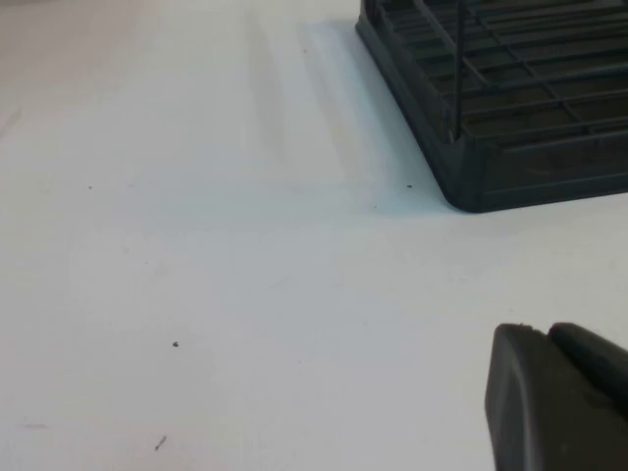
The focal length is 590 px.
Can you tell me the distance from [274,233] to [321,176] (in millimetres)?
61

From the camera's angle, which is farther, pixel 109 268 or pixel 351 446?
pixel 109 268

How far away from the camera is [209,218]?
379mm

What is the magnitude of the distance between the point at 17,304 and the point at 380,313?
20.5cm

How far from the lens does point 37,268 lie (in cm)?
36.2

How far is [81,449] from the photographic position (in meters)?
0.26

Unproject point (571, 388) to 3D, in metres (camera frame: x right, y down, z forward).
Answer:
(0.041, 0.022, 0.092)

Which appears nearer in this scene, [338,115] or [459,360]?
[459,360]

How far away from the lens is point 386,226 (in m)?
0.35

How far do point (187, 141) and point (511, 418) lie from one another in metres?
0.39

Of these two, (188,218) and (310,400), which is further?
(188,218)

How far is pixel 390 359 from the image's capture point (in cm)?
27.9

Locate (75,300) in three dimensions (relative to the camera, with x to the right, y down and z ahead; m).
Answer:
(-0.131, 0.032, 0.337)

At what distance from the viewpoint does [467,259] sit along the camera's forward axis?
0.32 m

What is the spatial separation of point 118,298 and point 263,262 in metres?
0.08

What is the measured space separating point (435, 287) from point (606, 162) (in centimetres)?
13.4

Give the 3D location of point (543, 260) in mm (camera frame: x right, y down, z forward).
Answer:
(123, 9, 313)

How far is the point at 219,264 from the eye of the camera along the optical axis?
345 millimetres

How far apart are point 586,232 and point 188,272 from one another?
221 mm

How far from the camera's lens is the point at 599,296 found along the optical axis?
0.29m

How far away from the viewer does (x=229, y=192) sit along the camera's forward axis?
15.60 inches
